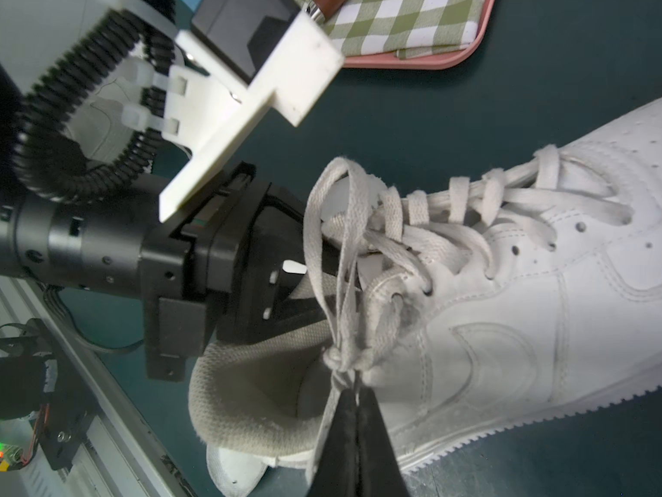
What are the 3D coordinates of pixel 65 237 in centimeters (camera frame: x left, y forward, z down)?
(10.7, 12.4, -0.4)

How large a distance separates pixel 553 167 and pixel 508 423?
0.348ft

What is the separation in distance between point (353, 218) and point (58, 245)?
0.12 meters

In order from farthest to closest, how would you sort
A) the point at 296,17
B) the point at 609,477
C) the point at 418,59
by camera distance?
the point at 418,59 > the point at 609,477 > the point at 296,17

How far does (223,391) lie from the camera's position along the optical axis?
139mm

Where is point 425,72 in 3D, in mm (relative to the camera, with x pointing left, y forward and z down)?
(-90, 268, -155)

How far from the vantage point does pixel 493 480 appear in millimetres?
175

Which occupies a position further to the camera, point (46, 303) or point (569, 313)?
point (46, 303)

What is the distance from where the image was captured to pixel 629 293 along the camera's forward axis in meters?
0.11

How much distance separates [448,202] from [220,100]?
0.10m

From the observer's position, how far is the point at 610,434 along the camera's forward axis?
157 millimetres

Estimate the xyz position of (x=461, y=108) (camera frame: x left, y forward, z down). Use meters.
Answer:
(-0.113, 0.243, -0.113)

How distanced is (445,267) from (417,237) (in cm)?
1.6

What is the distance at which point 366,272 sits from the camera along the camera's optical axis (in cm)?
12.0

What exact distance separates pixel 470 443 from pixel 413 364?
0.12 m

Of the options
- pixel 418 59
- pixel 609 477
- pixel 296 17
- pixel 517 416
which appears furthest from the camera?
pixel 418 59

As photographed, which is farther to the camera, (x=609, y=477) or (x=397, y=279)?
(x=609, y=477)

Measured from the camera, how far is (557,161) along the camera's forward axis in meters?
0.12

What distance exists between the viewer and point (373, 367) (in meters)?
0.11

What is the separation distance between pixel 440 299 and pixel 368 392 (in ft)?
0.17

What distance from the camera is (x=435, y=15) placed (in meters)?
0.26

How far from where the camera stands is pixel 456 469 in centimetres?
18.4

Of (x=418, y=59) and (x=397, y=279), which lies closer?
(x=397, y=279)
